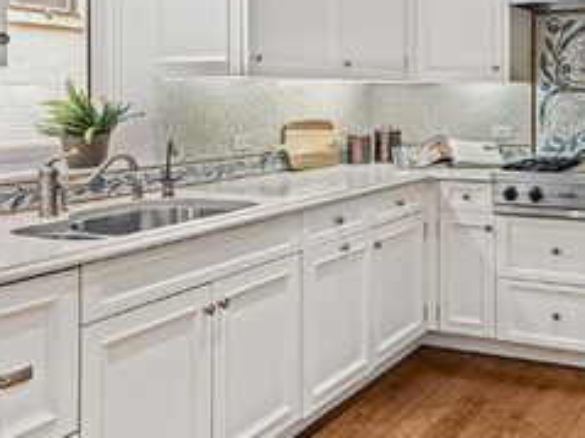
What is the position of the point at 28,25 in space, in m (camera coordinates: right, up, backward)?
(-0.91, 0.70, -2.82)

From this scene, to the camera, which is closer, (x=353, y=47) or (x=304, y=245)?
(x=304, y=245)

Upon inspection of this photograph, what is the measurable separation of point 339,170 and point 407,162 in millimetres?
434

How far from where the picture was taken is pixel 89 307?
6.72 ft

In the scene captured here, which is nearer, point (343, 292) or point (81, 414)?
point (81, 414)

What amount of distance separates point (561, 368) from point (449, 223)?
2.79 feet

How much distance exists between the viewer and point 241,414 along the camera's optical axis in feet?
8.53

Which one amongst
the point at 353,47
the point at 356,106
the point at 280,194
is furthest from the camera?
the point at 356,106

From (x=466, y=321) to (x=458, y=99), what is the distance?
4.07 feet

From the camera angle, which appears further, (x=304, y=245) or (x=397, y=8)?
(x=397, y=8)

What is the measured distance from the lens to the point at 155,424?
2283mm

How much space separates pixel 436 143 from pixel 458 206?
530 millimetres

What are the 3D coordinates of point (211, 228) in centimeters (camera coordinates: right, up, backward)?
(-22, -2, -234)

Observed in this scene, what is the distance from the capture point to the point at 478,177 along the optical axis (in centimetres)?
347

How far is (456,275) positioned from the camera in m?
3.63

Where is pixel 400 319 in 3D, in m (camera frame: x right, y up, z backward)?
(0.51, -0.45, -3.49)

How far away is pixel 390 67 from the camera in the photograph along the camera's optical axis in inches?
149

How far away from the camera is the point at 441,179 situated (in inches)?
141

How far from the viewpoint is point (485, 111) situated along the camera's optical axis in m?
3.97

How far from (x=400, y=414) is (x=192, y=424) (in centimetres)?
102

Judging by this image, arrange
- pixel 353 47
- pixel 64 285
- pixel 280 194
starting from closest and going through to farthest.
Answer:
pixel 64 285, pixel 280 194, pixel 353 47

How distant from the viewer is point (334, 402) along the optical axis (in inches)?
122

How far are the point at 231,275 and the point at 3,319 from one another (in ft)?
2.43
